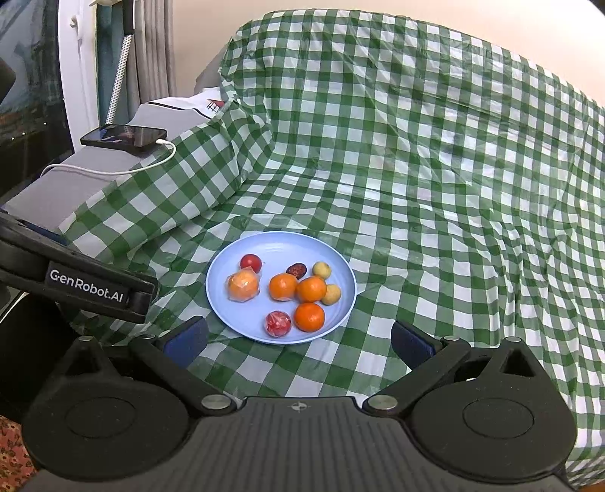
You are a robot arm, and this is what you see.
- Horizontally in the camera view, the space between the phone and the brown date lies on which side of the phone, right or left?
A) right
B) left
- A
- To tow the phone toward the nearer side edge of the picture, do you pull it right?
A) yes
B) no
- B
